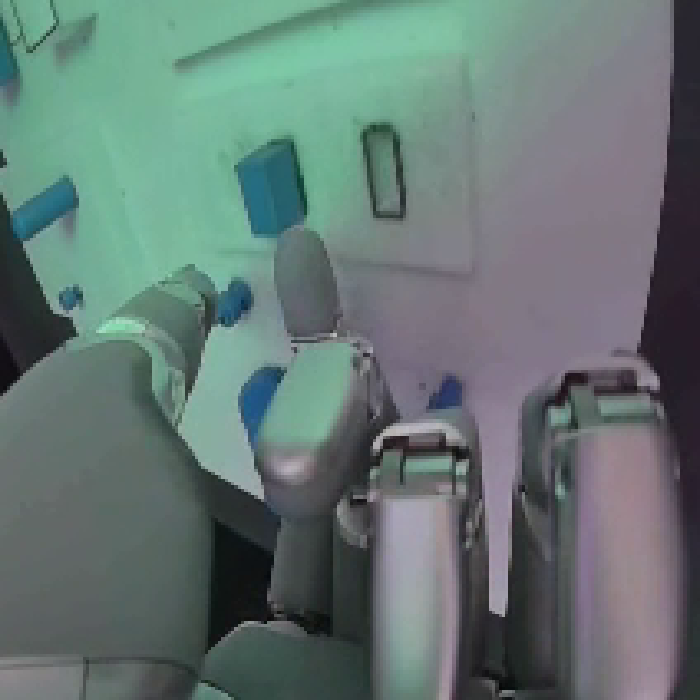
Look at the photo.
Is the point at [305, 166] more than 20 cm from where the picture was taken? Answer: nope
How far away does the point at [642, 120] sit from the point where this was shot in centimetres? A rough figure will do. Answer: ~10 cm
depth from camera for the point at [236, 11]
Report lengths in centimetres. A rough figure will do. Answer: ~13 cm
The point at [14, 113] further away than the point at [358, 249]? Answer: yep
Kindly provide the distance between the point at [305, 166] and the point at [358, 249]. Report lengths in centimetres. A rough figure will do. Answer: ~3 cm
